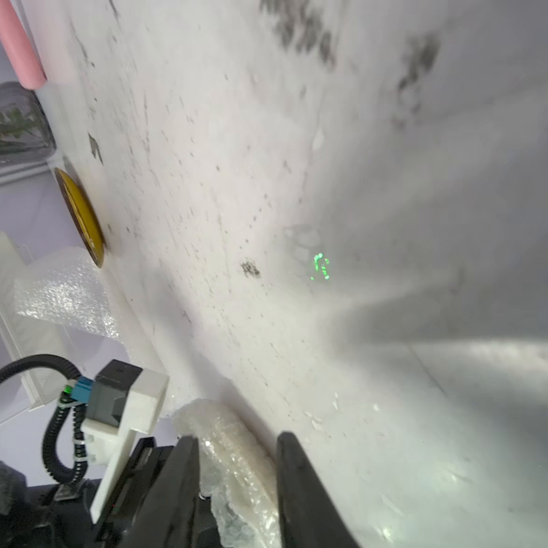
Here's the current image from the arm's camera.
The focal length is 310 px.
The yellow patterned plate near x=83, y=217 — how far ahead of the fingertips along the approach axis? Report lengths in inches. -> The fingertips would come level with the yellow patterned plate after a forward move of 14.2 inches.
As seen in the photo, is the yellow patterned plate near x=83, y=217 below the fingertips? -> No.
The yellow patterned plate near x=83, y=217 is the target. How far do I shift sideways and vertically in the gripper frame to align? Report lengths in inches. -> In the end effector's frame, pointing the fingers straight at the yellow patterned plate near x=83, y=217 calls for a shift of 8.4 inches left and 1.5 inches down.
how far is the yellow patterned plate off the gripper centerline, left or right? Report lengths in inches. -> The left-right offset of the yellow patterned plate with respect to the end effector is 8.4 inches left.
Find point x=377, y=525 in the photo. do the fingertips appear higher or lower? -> In the photo, the fingertips appear higher than point x=377, y=525.
